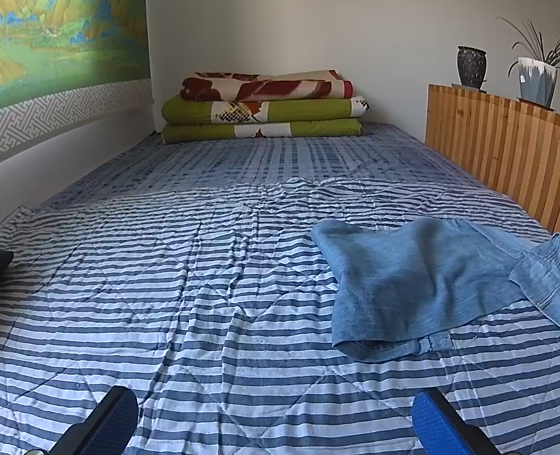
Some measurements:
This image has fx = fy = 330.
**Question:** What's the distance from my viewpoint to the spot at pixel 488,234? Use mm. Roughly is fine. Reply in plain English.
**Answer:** 500 mm, roughly.

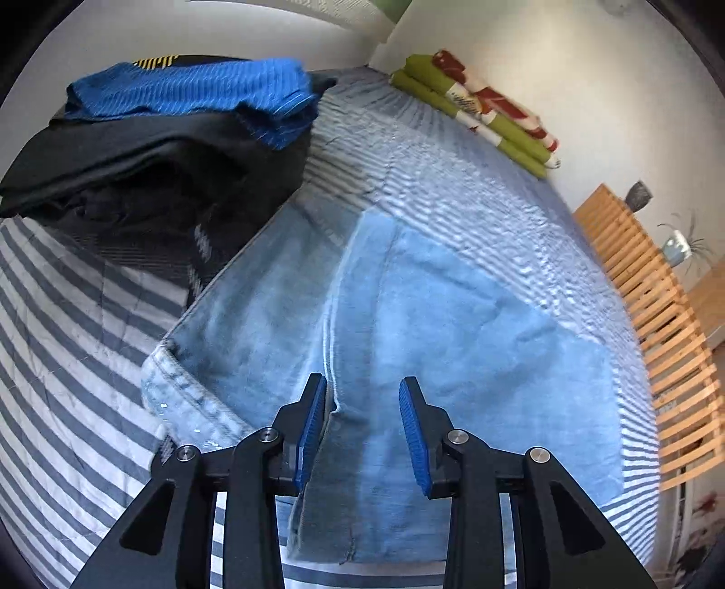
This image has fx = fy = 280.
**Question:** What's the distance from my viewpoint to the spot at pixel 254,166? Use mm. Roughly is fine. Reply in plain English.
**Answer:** 140 mm, roughly.

